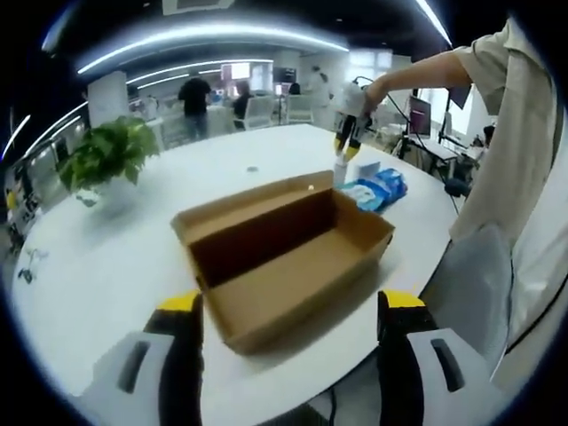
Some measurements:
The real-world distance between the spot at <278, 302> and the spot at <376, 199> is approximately 13.6 in.
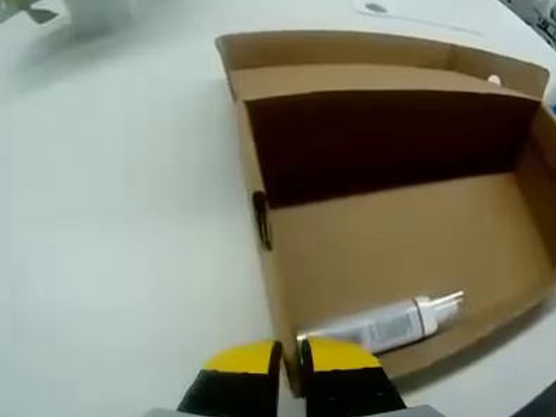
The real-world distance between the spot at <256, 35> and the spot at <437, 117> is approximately 7.7 in.
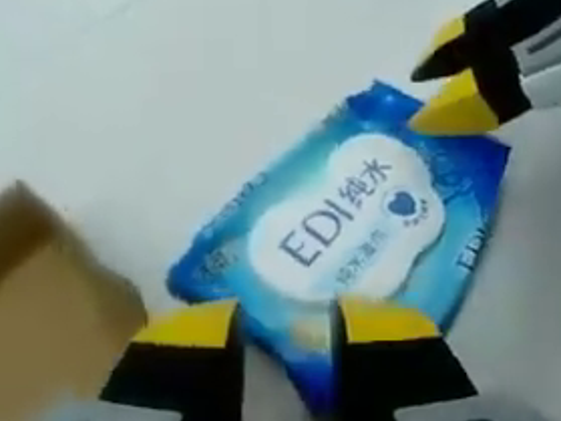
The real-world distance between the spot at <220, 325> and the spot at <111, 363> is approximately 4.9 in.
